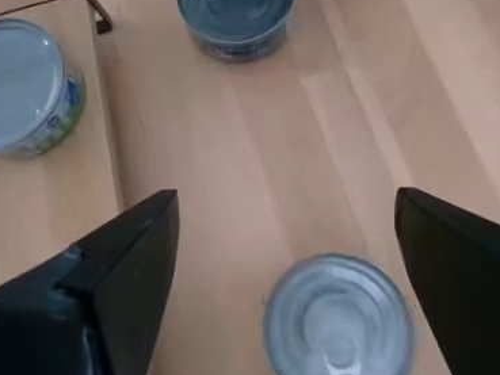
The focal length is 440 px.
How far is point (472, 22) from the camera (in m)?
0.331
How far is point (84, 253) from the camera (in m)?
0.072
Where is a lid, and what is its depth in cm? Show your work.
Location: (338, 324)
Opposite edges: (264, 317), (408, 317)
Size in pixels = 408 − 264 = 144 px
True size ≈ 8.3 cm
Depth = focal length × true size ÷ size in pixels = 440 × 8.3 ÷ 144 = 25.4 cm
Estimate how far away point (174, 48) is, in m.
0.353
